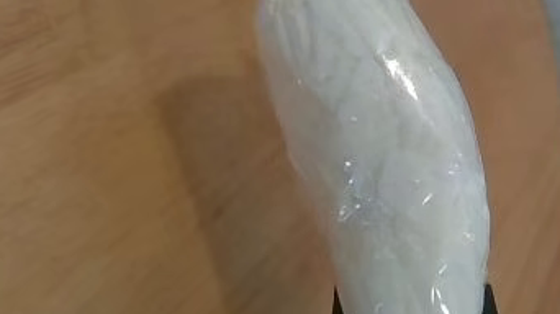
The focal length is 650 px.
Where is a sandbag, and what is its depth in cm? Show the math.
Location: (379, 179)
Opposite edges: (316, 207), (481, 154)
Size in pixels = √((481 - 316)² + (207 - 154)²) = 173 px
Real size ≈ 3.8 cm
Depth = focal length × real size / size in pixels = 650 × 3.8 / 173 = 14.3 cm
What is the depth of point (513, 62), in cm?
37.6
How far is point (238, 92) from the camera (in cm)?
21.5
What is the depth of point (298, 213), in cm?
22.0
